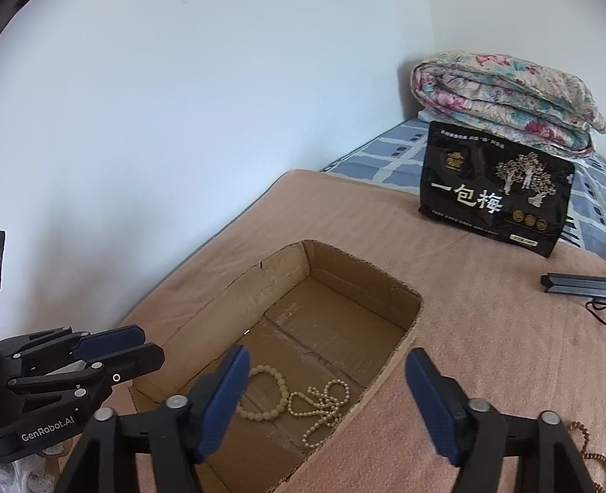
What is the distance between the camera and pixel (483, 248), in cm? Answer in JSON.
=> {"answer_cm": 32.8}
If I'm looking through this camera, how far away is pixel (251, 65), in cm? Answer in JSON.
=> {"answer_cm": 42.7}
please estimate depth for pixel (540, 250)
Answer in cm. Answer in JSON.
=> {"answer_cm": 28.9}
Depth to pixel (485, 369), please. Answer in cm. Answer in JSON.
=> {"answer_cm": 20.4}
